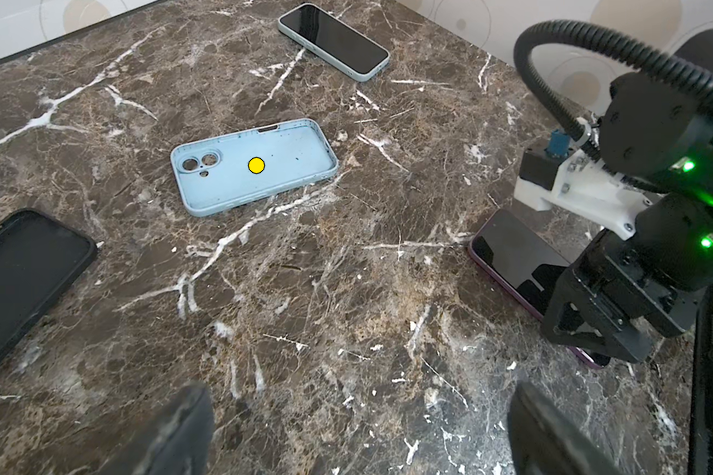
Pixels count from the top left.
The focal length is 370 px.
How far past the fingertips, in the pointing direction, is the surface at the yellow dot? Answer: ~27.5 cm
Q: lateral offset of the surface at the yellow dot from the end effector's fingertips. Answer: left 9.7 cm
